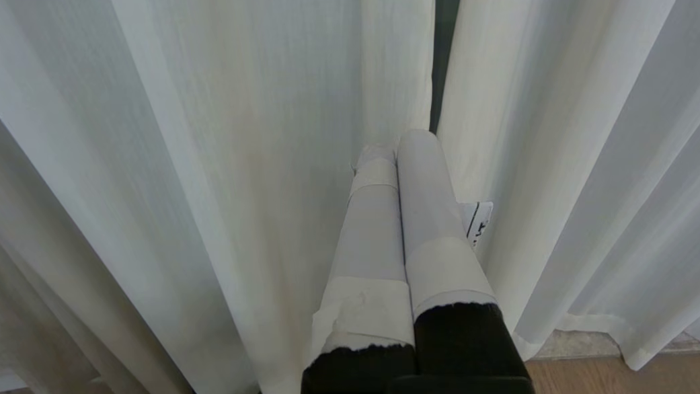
Measured from the camera, pixel (25, 117) is 40.2 cm away.
In this image, the depth of pixel (609, 233) is roughly 60.3 cm.
The photo places pixel (368, 78) at a depth of 40.3 cm.
Seen from the camera, pixel (555, 50) lies at a depth of 38.3 cm.
Of pixel (292, 28) and pixel (315, 140), the lower depth value goes to pixel (292, 28).
In the real scene, pixel (25, 117) and pixel (315, 140) are separated by 26.9 cm, point to point.
The distance separating pixel (292, 28) and pixel (555, 50) is roughly 23.8 cm.
Pixel (263, 85) sits 41.3 cm from the camera.
